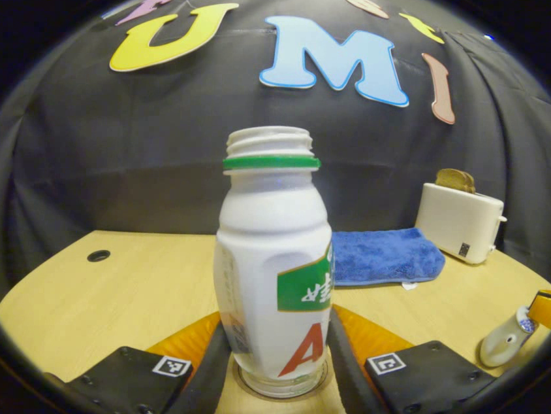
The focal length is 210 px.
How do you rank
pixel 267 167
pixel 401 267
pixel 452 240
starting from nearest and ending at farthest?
pixel 267 167 → pixel 401 267 → pixel 452 240

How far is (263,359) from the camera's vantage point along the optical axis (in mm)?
76

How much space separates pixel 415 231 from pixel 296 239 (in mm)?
454

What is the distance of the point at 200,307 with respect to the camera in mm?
229

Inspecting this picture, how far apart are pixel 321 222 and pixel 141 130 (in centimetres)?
47.6

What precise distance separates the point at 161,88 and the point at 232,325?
1.685 feet

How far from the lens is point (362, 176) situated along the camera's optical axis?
1.466 ft

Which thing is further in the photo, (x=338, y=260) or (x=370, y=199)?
(x=370, y=199)

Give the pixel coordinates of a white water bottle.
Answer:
[274, 254]

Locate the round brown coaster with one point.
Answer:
(281,397)

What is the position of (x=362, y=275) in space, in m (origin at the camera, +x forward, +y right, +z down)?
(0.279, 0.132, 0.116)

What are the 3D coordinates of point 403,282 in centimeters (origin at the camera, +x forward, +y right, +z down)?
(27.6, 21.1, 13.7)

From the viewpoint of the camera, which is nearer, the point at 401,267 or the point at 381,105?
the point at 401,267

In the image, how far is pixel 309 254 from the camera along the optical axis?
2.87 inches

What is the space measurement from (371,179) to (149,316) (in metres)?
0.517

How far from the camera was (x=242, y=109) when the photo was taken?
1.253 ft

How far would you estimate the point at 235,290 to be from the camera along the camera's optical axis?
0.251 feet

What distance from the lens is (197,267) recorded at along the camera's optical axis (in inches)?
12.96

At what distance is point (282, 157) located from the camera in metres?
0.074

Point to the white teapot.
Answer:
[499, 345]
